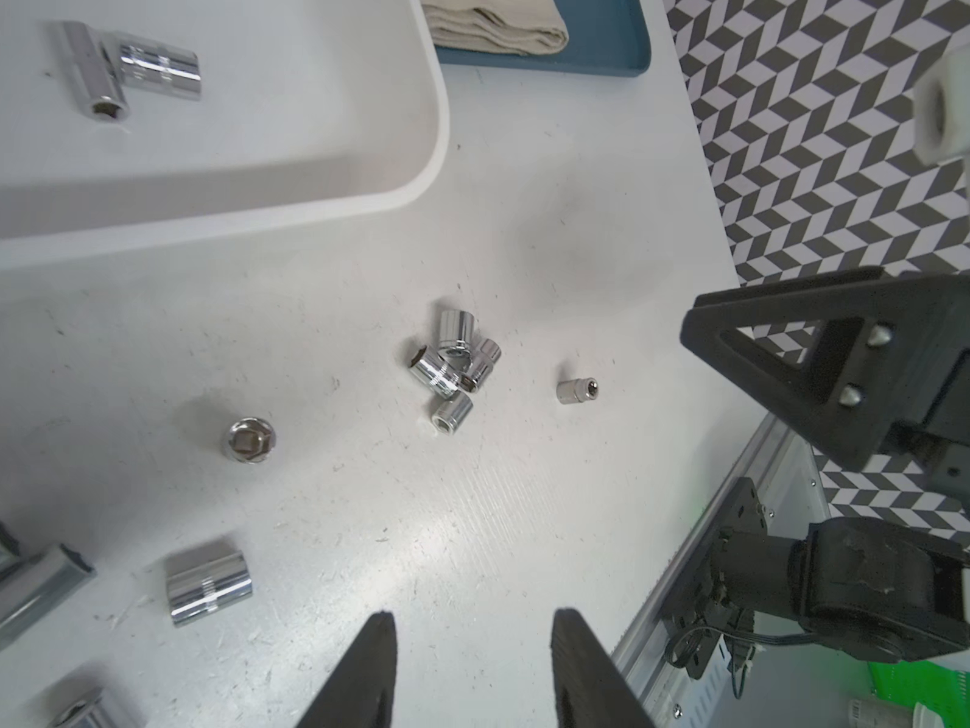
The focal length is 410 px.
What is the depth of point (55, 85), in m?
0.154
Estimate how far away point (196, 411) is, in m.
0.168
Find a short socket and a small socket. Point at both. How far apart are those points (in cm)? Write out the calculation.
Short socket: pixel (430, 366), depth ~ 22.0 cm
Small socket: pixel (454, 409), depth ~ 22.7 cm
Gap across the image ~ 2.6 cm
Depth gap = 22.7 - 22.0 = 0.7 cm
Straight-line distance = sqrt(gap across the image**2 + depth gap**2) = sqrt(2.6**2 + 0.7**2) = 2.7 cm
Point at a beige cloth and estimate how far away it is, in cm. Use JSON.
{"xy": [519, 25], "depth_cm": 26.6}
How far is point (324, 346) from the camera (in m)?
0.202
